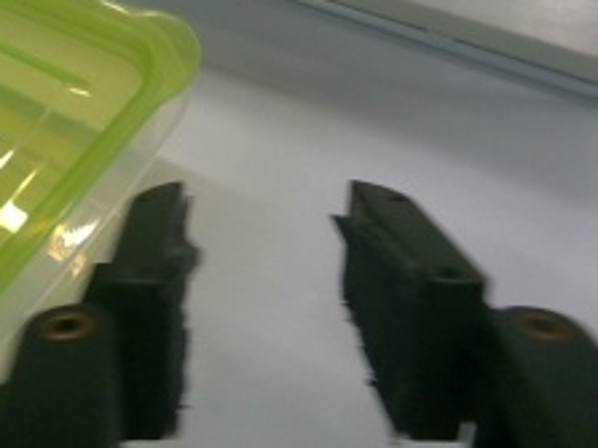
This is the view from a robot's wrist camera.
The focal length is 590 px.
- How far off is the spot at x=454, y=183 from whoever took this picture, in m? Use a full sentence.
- From the viewpoint of this photo, the spot at x=454, y=183 is 0.181m away.
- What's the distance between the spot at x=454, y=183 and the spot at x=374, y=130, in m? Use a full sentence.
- The actual distance between the spot at x=454, y=183 and the spot at x=374, y=130 is close to 0.030m.
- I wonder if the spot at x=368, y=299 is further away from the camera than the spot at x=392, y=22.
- no
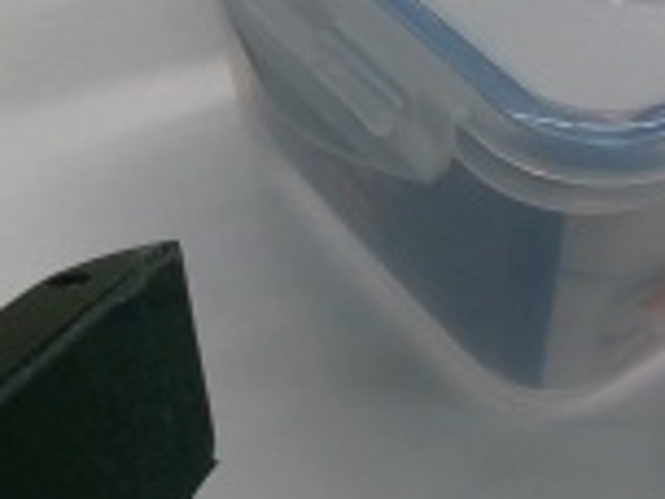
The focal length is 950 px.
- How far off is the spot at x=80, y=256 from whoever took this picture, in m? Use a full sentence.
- From the viewpoint of this photo, the spot at x=80, y=256 is 0.198m away.
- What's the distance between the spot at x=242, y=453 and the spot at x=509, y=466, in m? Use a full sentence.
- The actual distance between the spot at x=242, y=453 and the spot at x=509, y=466 is close to 0.044m.
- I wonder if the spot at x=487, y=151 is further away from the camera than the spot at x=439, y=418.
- no
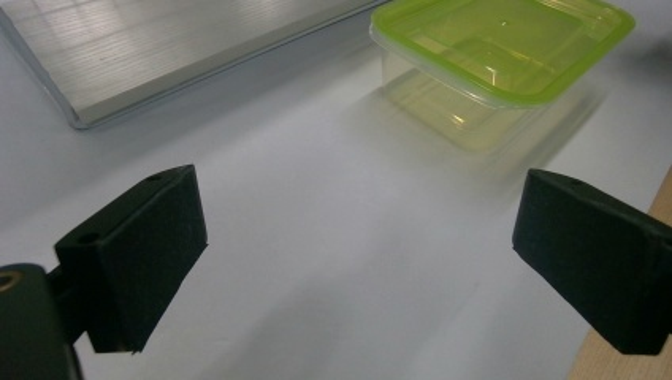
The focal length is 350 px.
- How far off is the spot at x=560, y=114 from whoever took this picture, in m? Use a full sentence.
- From the viewpoint of this photo, the spot at x=560, y=114 is 0.241m away.
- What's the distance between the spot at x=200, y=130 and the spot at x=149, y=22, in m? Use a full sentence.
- The actual distance between the spot at x=200, y=130 and the spot at x=149, y=22 is close to 0.108m.
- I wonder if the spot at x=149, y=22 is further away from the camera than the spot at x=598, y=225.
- yes
